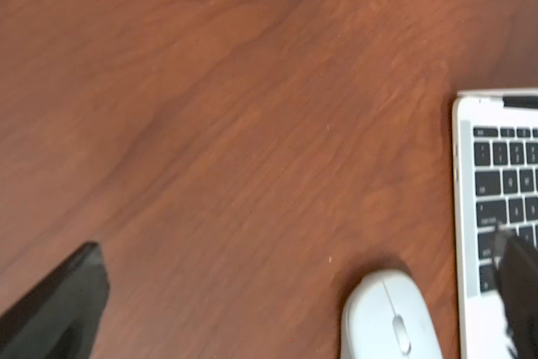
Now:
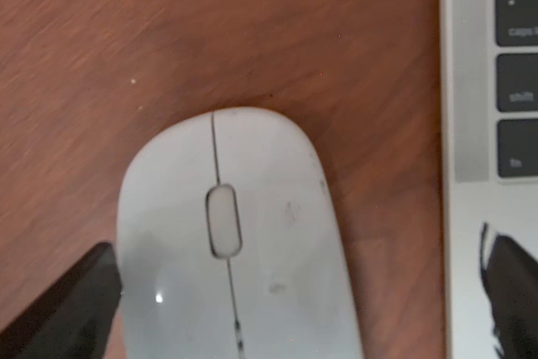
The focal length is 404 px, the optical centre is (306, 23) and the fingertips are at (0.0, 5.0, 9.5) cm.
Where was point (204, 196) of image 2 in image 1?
[391, 322]
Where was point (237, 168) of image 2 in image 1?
[400, 305]
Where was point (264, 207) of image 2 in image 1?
[414, 325]
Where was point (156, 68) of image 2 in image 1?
[340, 251]
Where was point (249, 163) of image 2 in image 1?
[403, 302]
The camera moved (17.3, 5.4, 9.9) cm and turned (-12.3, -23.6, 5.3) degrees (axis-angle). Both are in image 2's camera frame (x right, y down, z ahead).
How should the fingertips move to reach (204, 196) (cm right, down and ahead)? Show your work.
Match in image 1: (391, 322)
Lens distortion: small
Without the rotation = (391, 322) rotated by (12.3, 23.6, -5.3) degrees = (595, 230)
Shift in x = 595 - 204 = 391 px
Pixels from centre = 595 - 306 = 289 px
Depth = (focal length * move right - pixels from centre * move ahead) / shift = (404 * 17.3 - 289 * 9.9) / 391 = (6989.2 - 2861.1) / 391 = 4128.1 / 391 = 10.6 cm
Right of the camera ~ -2.7 cm
Down from the camera ~ 4.2 cm
Offset = (right, down, depth) - fingertips = (-2.7, 4.2, 10.6) - (0.0, 5.0, 9.5) = (-2.7, -0.8, 1.1) cm
Would closing now pinch that exact spot? maybe
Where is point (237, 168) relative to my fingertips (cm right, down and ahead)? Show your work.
Match in image 1: (400, 305)
Lens distortion: small
Without the rotation = (400, 305) rotated by (12.3, 23.6, -5.3) degrees = (606, 215)
Shift in x = 606 - 237 = 369 px
Pixels from centre = 606 - 306 = 300 px
Depth = (focal length * move right - pixels from centre * move ahead) / shift = (404 * 17.3 - 300 * 9.9) / 369 = (6989.2 - 2970) / 369 = 4019.2 / 369 = 10.9 cm
Right of the camera ~ -1.9 cm
Down from the camera ~ 3.7 cm
Offset = (right, down, depth) - fingertips = (-1.9, 3.7, 10.9) - (0.0, 5.0, 9.5) = (-1.9, -1.3, 1.4) cm
Would closing now pinch that exact spot? no
